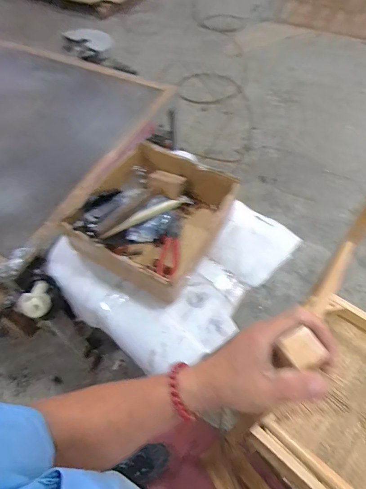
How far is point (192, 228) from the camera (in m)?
0.74
